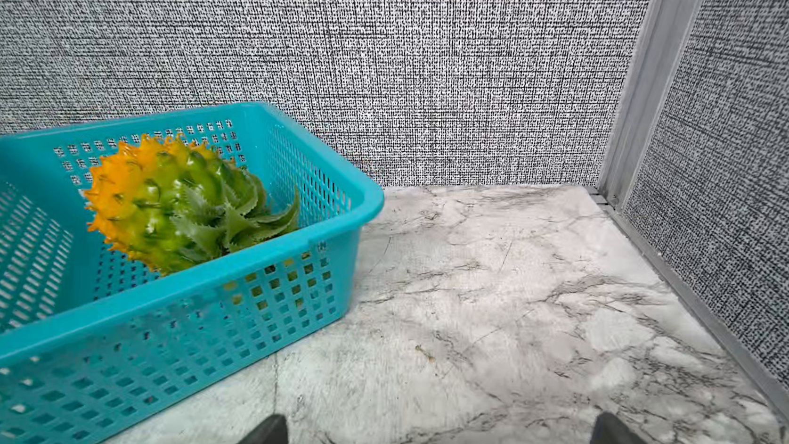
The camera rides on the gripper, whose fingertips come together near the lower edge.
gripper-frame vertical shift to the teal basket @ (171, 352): 4.0cm down
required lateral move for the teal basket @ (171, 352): left
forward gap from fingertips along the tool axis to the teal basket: 7.4cm
